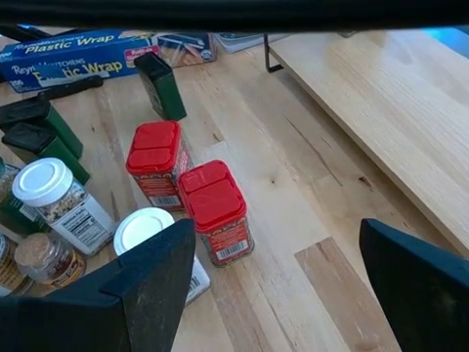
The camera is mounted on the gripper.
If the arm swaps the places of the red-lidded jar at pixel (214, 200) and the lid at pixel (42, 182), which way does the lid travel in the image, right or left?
right
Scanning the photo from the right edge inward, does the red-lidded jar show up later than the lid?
no
